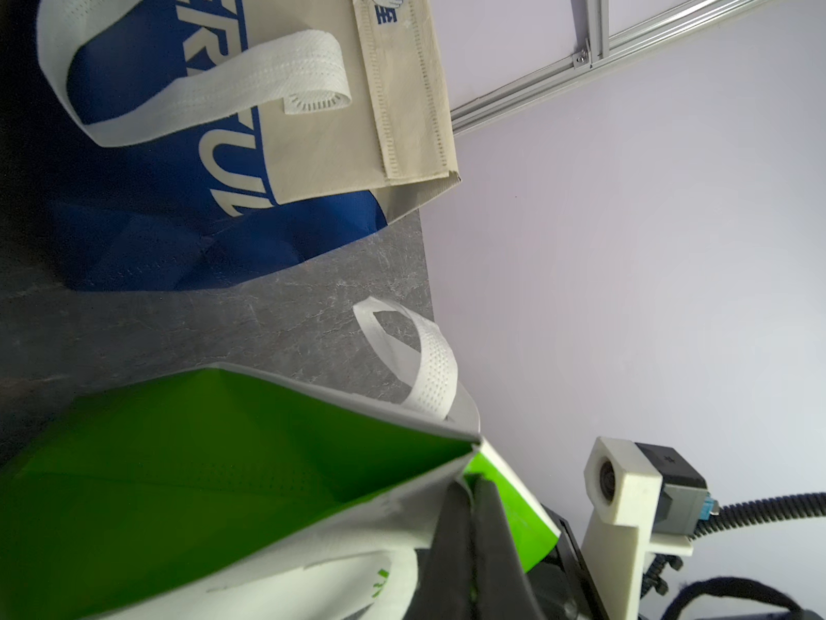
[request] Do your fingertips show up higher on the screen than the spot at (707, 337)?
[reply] No
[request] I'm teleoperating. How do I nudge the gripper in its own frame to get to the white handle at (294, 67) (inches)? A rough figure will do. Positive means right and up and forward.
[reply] -3, 4, 4
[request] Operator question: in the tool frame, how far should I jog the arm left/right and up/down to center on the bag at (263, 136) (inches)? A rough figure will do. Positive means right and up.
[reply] -4, 3
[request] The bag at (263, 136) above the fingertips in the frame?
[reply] Yes
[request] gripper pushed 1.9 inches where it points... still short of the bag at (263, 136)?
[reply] Yes
